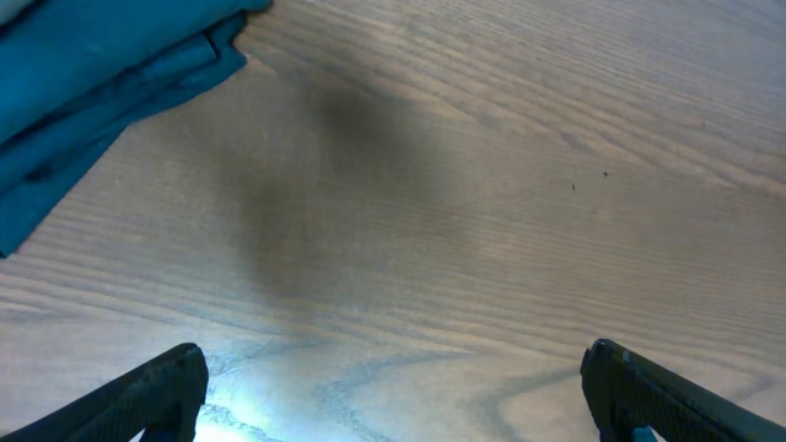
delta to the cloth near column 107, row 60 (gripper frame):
Left: 6 inches, up: 2 inches, forward: 6 inches.
